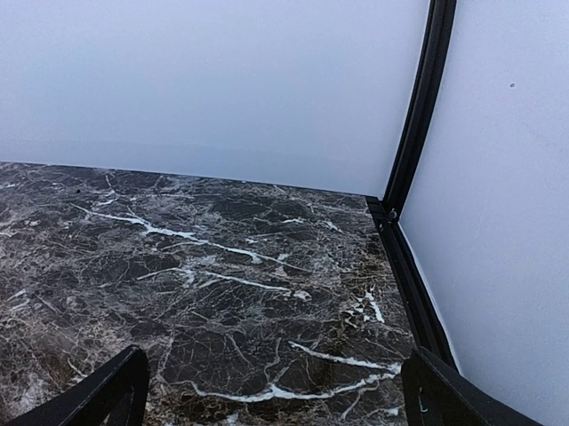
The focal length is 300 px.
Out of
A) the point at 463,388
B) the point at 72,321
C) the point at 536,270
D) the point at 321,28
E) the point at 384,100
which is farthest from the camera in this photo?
the point at 384,100

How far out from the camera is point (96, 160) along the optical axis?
47.8cm

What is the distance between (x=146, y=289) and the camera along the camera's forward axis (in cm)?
26.1

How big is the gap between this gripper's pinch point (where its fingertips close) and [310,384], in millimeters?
134

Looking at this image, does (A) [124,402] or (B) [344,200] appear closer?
(A) [124,402]

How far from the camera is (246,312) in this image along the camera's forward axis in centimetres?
25.5

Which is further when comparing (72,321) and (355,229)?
(355,229)

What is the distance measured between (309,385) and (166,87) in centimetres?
43.3

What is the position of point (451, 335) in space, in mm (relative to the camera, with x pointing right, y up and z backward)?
(191, -133, -276)

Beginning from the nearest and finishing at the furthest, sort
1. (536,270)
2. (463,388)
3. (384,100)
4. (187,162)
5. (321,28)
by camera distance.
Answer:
1. (463,388)
2. (536,270)
3. (321,28)
4. (384,100)
5. (187,162)

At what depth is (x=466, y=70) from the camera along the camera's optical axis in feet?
1.000

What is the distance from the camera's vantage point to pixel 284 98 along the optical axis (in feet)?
1.399

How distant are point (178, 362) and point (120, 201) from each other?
257 mm

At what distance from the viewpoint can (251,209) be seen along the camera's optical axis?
15.64 inches

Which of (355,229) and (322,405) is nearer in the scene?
(322,405)

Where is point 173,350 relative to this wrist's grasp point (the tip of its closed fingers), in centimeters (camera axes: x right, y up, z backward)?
(-8.0, -5.5, -12.0)

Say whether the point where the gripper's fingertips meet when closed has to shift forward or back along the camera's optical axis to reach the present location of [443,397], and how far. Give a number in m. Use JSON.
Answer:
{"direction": "back", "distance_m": 0.028}

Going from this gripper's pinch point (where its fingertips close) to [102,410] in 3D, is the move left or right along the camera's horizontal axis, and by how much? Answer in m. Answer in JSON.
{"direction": "left", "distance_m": 0.048}

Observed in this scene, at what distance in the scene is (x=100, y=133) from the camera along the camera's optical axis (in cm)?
45.5

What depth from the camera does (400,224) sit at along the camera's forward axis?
0.478m

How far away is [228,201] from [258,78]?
183 millimetres

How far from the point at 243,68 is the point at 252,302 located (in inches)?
12.68

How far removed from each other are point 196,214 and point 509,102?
1.246 feet

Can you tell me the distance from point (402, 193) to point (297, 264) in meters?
0.253

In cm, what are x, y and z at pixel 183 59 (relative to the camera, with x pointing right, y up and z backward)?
(-13.7, 22.8, -39.8)

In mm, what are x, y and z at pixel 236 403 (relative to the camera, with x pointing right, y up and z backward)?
(-27, -132, -184)

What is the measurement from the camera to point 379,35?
1.216ft
